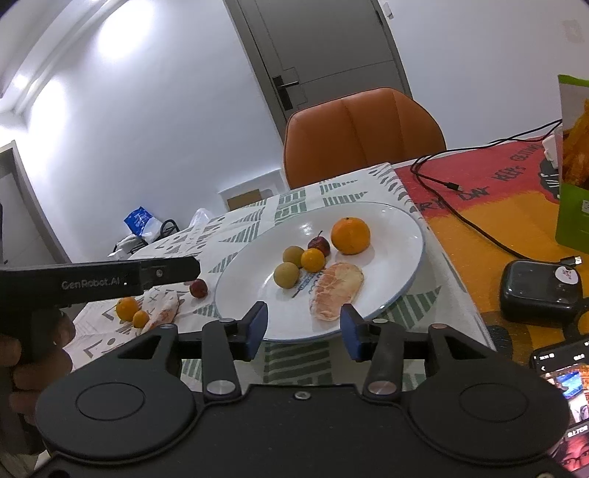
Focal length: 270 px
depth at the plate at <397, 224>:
26.0 cm
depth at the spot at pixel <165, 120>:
158.9 cm
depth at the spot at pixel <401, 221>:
25.6 cm
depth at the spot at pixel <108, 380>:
4.9 cm
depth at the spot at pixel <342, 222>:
28.6 cm
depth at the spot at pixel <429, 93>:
119.8 cm
